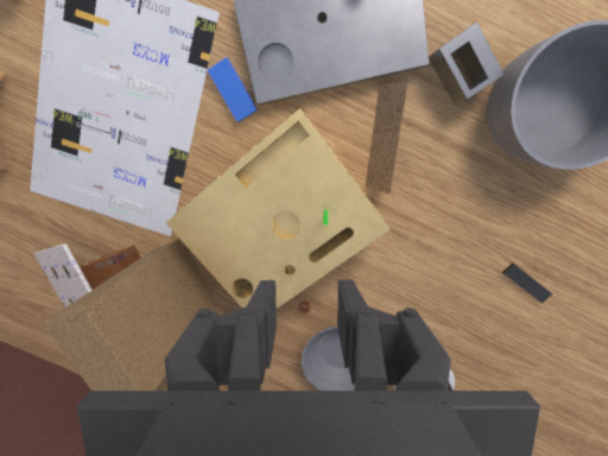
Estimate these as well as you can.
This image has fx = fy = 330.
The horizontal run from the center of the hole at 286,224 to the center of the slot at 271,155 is 8 centimeters.
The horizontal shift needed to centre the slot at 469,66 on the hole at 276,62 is 21 centimeters.
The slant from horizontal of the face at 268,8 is 0°.
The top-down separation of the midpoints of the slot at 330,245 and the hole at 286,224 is 6 centimeters.
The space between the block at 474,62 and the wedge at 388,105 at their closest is 4 centimeters.
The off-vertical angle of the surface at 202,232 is 90°.
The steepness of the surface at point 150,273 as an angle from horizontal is 90°.
